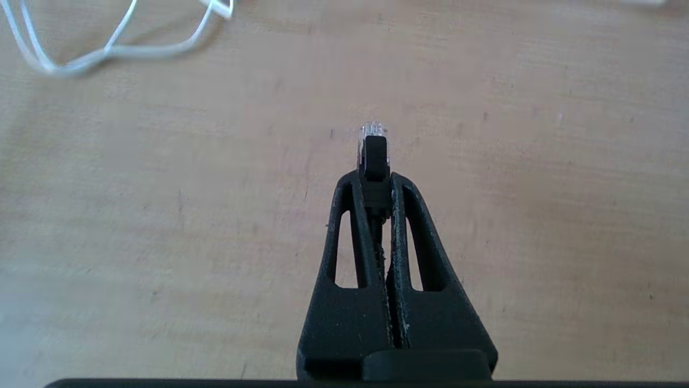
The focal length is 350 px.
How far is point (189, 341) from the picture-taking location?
0.16 m

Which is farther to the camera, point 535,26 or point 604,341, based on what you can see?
point 535,26

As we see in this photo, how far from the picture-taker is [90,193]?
18.2 centimetres

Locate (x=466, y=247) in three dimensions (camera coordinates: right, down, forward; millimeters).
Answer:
(64, 26, 183)

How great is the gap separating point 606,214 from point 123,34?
0.971 ft

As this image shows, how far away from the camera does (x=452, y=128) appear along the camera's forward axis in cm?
20.4

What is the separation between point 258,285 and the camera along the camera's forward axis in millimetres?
172

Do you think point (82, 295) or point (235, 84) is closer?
point (82, 295)

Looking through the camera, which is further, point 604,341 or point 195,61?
point 195,61

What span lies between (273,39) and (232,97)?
4.6 centimetres

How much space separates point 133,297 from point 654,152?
0.979ft

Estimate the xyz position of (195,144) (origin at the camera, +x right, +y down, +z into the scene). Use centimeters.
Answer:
(-8.2, -2.9, 19.0)

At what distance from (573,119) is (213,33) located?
0.22 m

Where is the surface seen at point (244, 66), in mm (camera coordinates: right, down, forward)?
(-59, -77, 204)

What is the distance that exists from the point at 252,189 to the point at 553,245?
163 mm

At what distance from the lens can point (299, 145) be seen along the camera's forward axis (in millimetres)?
194

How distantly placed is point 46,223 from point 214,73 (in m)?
0.12

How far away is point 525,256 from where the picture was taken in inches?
7.19

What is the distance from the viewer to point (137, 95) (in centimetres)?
19.5

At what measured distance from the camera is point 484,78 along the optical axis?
21.5cm

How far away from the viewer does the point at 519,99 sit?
21.2cm
